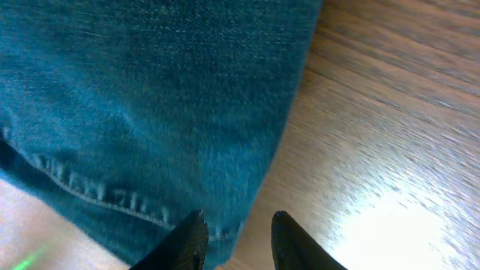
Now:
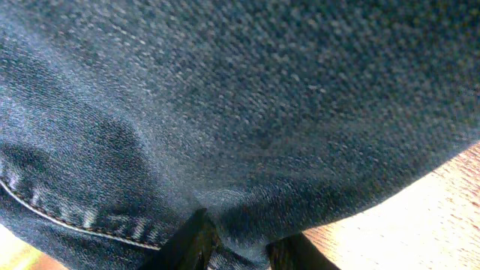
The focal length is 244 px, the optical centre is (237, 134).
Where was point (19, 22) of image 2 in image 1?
out of view
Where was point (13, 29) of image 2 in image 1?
out of view
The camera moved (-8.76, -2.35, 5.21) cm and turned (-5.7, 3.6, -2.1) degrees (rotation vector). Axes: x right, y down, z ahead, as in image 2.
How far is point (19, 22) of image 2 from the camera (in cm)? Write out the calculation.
In image 1: out of view, so can't triangulate
Depth ≈ 8.0 cm
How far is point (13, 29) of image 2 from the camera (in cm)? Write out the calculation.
In image 1: out of view, so can't triangulate
Depth ≈ 8.3 cm
